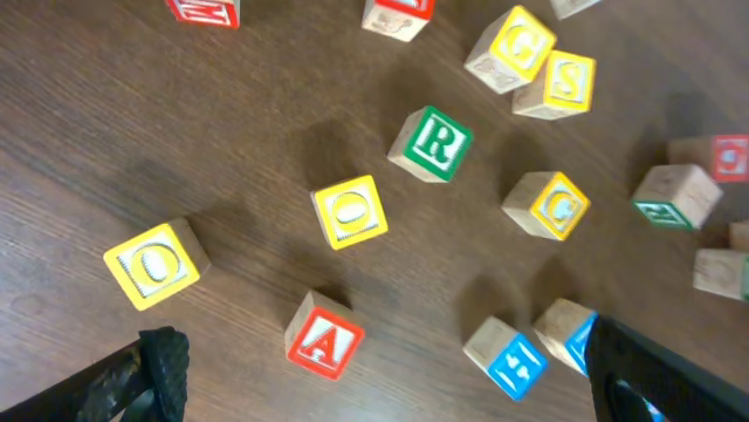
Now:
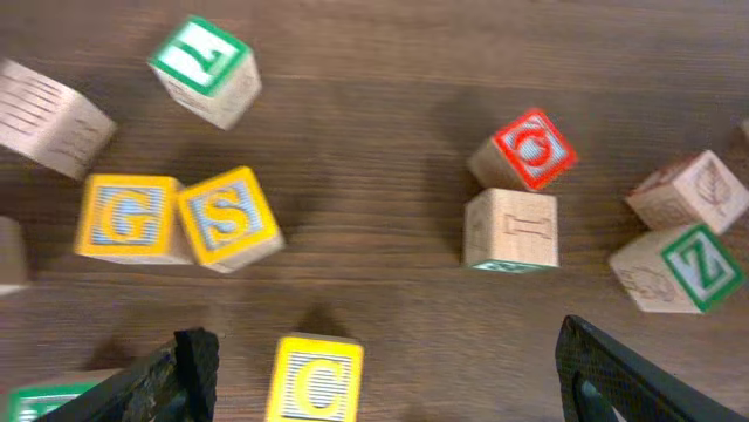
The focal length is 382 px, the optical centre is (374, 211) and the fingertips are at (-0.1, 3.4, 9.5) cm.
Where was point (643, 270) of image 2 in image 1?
[722, 264]
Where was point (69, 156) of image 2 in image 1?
out of view
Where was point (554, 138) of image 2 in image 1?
[745, 160]
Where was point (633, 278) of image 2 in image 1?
[708, 266]
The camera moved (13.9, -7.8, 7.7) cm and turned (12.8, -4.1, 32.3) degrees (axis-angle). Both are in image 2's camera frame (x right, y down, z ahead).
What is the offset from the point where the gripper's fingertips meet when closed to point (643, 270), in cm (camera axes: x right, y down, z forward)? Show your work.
Same point in image 1: (722, 264)
Lens distortion: small
Without the rotation = (722, 264) rotated by (-12.8, 4.1, -32.3) degrees = (770, 135)
Shift in y = 135 - 270 = -135 px
Pixels from centre = 135 - 211 = -76 px
Depth = (focal length * move down - pixels from centre * move ahead) / shift = (382 * (-7.8) - (-76) * 7.7) / (-135) = (-2979.6 - (-585.2)) / (-135) = -2394.4 / (-135) = 17.7 cm
Right of the camera: about 12.6 cm
Down from the camera: about 2.8 cm
From the fingertips = (right, down, depth) - fingertips = (12.6, 2.8, 17.7) - (-0.1, 3.4, 9.5) = (12.7, -0.6, 8.2) cm
Between the fingers? no
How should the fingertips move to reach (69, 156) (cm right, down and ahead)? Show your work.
Same point in image 1: out of view, so can't triangulate
Depth by eye: about 15.9 cm
Right of the camera: about -12.9 cm
Down from the camera: about -2.3 cm
From the fingertips = (right, down, depth) - fingertips = (-12.9, -2.3, 15.9) - (-0.1, 3.4, 9.5) = (-12.8, -5.7, 6.4) cm
Between the fingers? no
